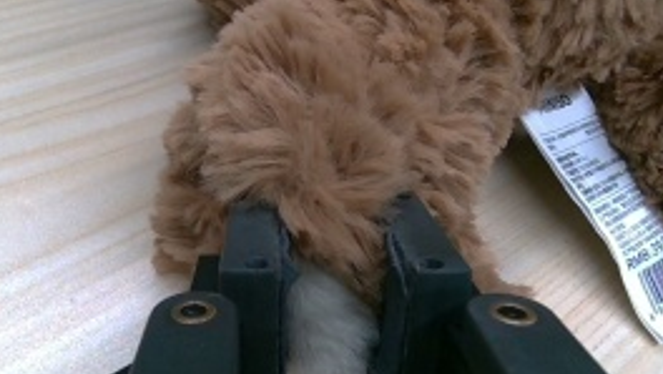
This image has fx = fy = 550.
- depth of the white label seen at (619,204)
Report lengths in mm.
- It's about 163 mm away.
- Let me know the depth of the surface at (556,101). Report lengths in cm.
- Its depth is about 16.4 cm.
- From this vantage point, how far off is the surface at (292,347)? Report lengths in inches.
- 3.2 in, roughly.
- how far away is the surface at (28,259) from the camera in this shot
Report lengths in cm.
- 11.6 cm.
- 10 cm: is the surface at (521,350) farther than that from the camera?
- no
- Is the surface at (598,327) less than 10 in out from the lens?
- yes
